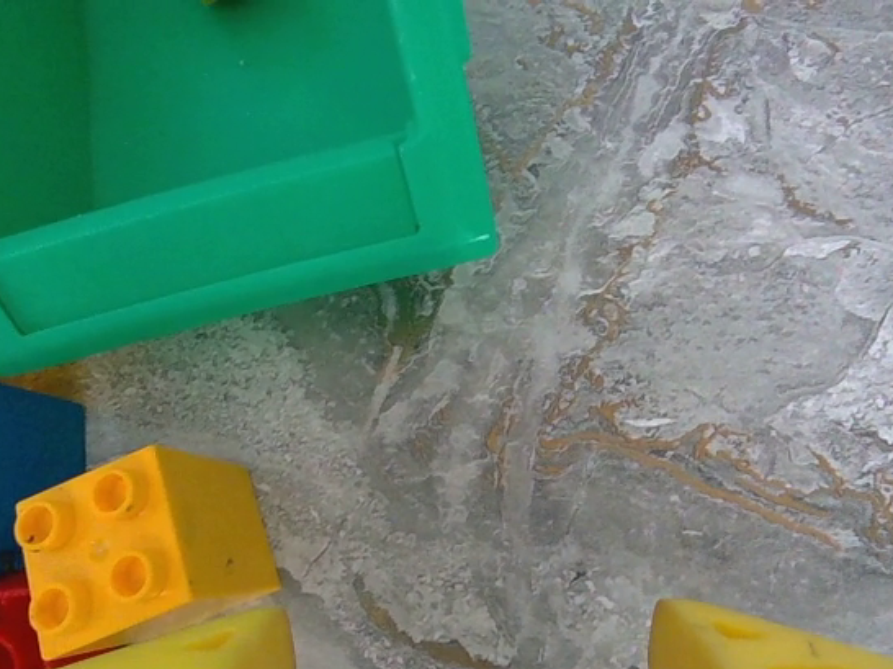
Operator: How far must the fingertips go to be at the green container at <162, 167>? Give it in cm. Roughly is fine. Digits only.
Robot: 16
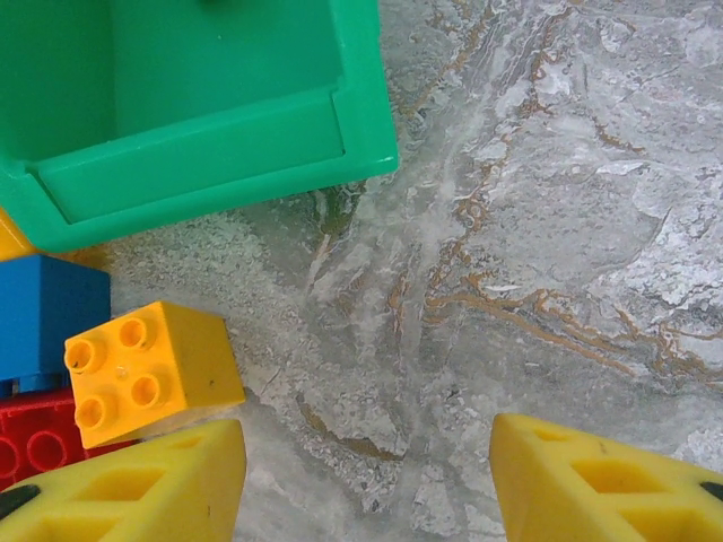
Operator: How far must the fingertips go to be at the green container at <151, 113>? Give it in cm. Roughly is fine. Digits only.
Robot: 16
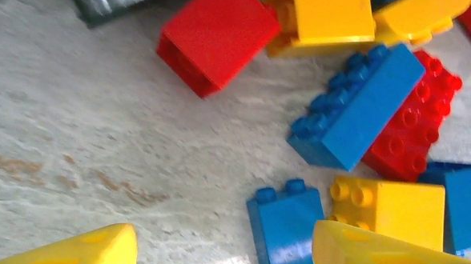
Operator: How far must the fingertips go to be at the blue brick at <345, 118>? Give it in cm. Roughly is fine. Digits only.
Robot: 8
